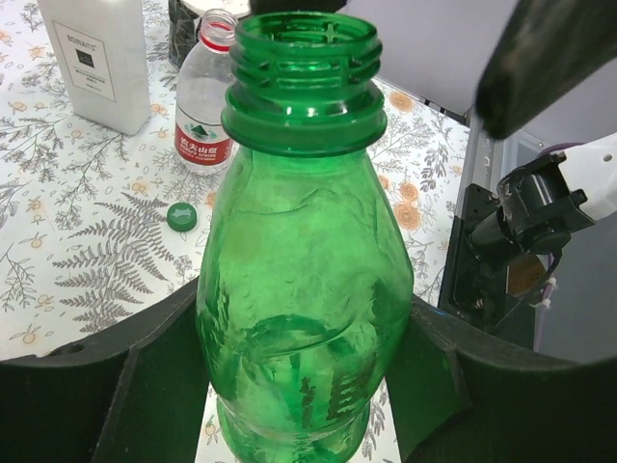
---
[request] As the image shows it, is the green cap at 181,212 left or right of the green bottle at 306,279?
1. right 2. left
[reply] 2
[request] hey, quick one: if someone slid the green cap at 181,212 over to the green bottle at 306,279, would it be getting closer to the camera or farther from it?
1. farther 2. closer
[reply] 2
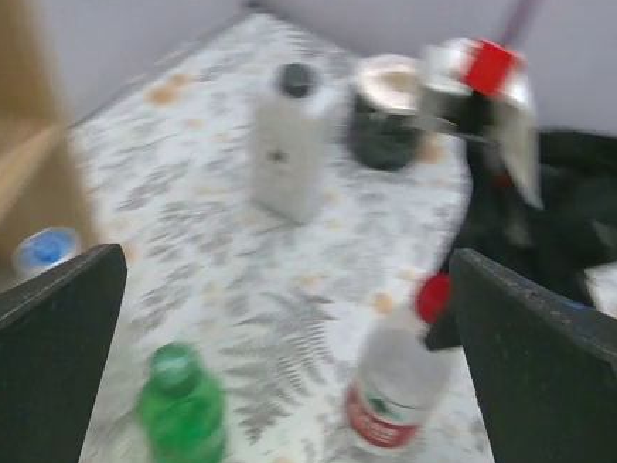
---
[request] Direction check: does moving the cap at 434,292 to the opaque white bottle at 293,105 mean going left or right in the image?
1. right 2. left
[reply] 2
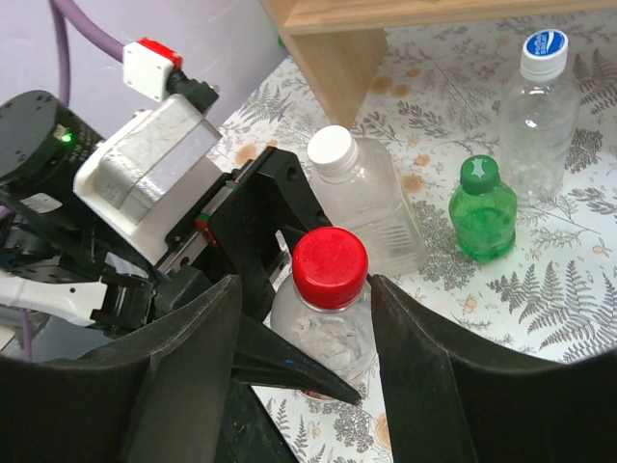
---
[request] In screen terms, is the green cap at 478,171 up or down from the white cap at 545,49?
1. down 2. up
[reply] 1
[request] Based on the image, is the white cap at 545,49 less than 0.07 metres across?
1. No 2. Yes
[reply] 2
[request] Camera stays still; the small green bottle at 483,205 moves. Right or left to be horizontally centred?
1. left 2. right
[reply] 1
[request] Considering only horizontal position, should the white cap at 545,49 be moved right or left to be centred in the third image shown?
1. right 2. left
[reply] 2
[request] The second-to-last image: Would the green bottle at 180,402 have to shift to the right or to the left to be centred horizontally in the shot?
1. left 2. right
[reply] 2
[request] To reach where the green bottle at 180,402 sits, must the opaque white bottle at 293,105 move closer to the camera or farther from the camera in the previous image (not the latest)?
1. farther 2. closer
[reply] 2
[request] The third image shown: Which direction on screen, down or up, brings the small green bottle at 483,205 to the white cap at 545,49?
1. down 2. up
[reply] 2
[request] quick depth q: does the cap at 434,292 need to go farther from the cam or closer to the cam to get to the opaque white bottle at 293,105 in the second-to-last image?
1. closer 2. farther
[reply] 2
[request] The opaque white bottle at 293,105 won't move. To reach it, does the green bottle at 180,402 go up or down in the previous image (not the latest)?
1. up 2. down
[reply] 1
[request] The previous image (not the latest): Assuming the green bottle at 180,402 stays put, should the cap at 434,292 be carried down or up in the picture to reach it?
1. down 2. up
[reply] 1
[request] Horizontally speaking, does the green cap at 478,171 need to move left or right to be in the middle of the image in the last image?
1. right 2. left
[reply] 2
